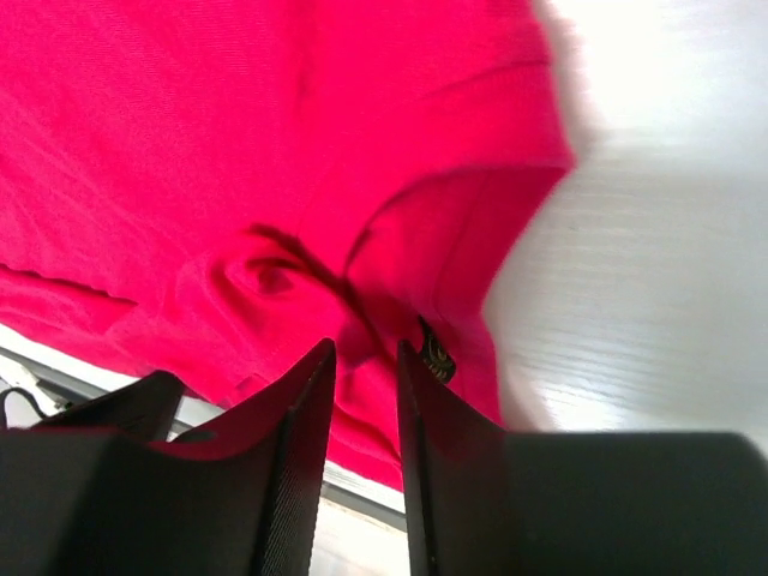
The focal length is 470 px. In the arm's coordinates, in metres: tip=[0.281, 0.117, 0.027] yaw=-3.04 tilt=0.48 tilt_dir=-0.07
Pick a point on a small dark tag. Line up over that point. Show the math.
Small dark tag: at (438, 357)
Spot straight below the gripper: (382, 321)
Offset right in the image ≈ 0.020 m
Offset up in the image ≈ -0.008 m
Image right, in the arm's axes = (cos(yaw), sin(yaw)) = (cos(-3.04), sin(-3.04)) = (-0.995, -0.101)
Image up, in the arm's axes = (-sin(yaw), cos(yaw)) = (0.101, -0.995)
Move = offset right · image right + offset up · image up = 0.020 · (-0.995, -0.101) + (-0.008) · (0.101, -0.995) = (-0.021, 0.006) m
Target = tip + move = (0.281, 0.117) + (-0.021, 0.006) = (0.260, 0.123) m
Distance to move = √((-0.021)² + 0.006²) = 0.022 m
Lined up already (within 0.02 m)? 0.022 ≥ 0.02, so no
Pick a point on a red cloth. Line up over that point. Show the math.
Red cloth: at (241, 183)
Spot straight below the gripper: (382, 321)
Offset right in the image ≈ -0.051 m
Offset up in the image ≈ 0.037 m
Image right, in the arm's axes = (cos(yaw), sin(yaw)) = (cos(-3.04), sin(-3.04)) = (-0.995, -0.101)
Image up, in the arm's axes = (-sin(yaw), cos(yaw)) = (0.101, -0.995)
Move = offset right · image right + offset up · image up = -0.051 · (-0.995, -0.101) + 0.037 · (0.101, -0.995) = (0.054, -0.032) m
Target = tip + move = (0.281, 0.117) + (0.054, -0.032) = (0.335, 0.085) m
Distance to move = √(0.054² + (-0.032)²) = 0.063 m
Lined up already (within 0.02 m)? 0.063 ≥ 0.02, so no
